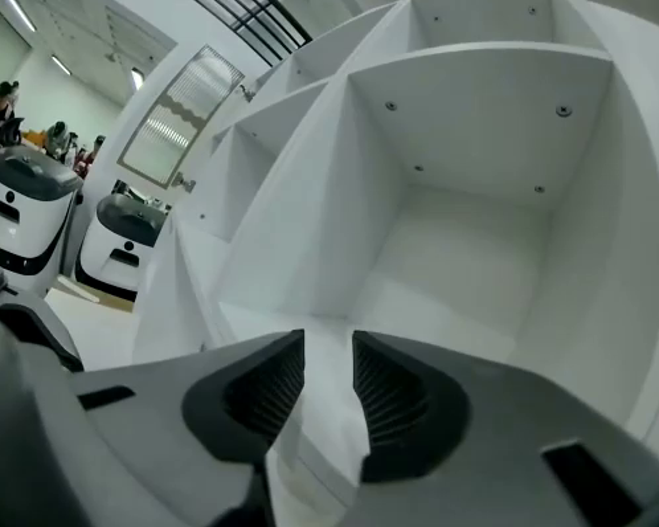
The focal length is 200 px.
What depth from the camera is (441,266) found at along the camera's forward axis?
303 mm

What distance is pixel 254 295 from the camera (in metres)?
0.21

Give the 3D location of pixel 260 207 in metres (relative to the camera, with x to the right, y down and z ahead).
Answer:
(-0.070, -0.056, 0.189)

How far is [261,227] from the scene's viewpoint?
190 mm

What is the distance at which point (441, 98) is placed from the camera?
15.5 cm

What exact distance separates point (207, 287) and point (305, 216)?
149 mm

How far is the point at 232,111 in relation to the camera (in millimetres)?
628

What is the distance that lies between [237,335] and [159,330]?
61.3cm

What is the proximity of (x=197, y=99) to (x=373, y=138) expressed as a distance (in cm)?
76.9

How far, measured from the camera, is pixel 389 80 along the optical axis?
163 mm

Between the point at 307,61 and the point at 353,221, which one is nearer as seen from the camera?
the point at 353,221

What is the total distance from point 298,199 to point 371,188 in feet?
0.43

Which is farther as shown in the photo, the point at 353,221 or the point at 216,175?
the point at 216,175

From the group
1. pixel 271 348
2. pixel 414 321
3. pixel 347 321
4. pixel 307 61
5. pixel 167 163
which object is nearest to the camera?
pixel 271 348

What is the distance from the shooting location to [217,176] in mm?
483

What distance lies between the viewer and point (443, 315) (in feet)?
0.93

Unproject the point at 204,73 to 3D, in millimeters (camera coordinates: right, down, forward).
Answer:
(-484, -716, 486)

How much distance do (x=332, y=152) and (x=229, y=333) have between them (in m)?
0.22

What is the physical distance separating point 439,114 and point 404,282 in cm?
25.6

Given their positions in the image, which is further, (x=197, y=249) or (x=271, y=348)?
(x=197, y=249)

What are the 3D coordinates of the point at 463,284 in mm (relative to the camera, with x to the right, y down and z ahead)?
(205, 35, 276)

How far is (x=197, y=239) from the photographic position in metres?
0.41

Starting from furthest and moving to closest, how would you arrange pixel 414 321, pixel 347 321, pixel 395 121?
pixel 347 321 → pixel 414 321 → pixel 395 121
